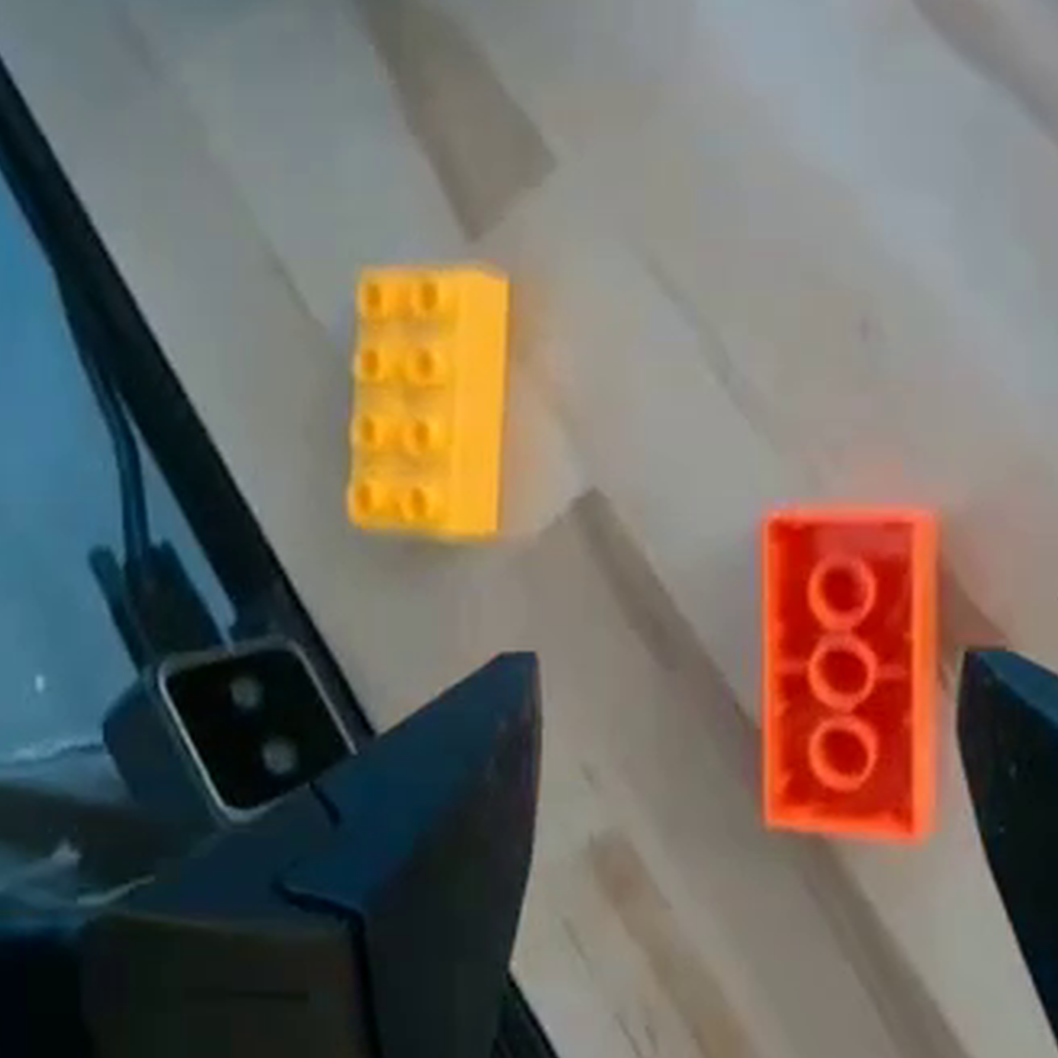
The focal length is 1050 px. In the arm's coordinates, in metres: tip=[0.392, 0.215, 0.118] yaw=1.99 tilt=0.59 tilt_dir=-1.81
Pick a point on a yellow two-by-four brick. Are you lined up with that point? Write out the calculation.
Yellow two-by-four brick: at (433, 311)
Where the gripper would land: (988, 595)
Offset right in the picture ≈ -0.118 m
Offset up in the picture ≈ 0.061 m
Picture right, in the arm's axes = (cos(yaw), sin(yaw)) = (cos(1.99), sin(1.99)) = (-0.407, 0.913)
Picture up, in the arm's axes = (-sin(yaw), cos(yaw)) = (-0.913, -0.407)
Move = offset right · picture right + offset up · picture up = -0.118 · (-0.407, 0.913) + 0.061 · (-0.913, -0.407) = (-0.008, -0.133) m
Goal = tip + move = (0.392, 0.215) + (-0.008, -0.133) = (0.384, 0.082) m
Length of the move = √((-0.008)² + (-0.133)²) = 0.133 m
Lined up (within 0.02 m)? 0.133 ≥ 0.02, so no
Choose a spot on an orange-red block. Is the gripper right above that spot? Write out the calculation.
Orange-red block: at (849, 556)
Where the gripper would land: (988, 595)
Offset right in the picture ≈ -0.021 m
Offset up in the picture ≈ 0.008 m
Picture right, in the arm's axes = (cos(yaw), sin(yaw)) = (cos(1.99), sin(1.99)) = (-0.407, 0.913)
Picture up, in the arm's axes = (-sin(yaw), cos(yaw)) = (-0.913, -0.407)
Move = offset right · picture right + offset up · picture up = -0.021 · (-0.407, 0.913) + 0.008 · (-0.913, -0.407) = (0.001, -0.022) m
Goal = tip + move = (0.392, 0.215) + (0.001, -0.022) = (0.393, 0.193) m
Length of the move = √(0.001² + (-0.022)²) = 0.022 m
Lined up (within 0.02 m)? 0.022 ≥ 0.02, so no
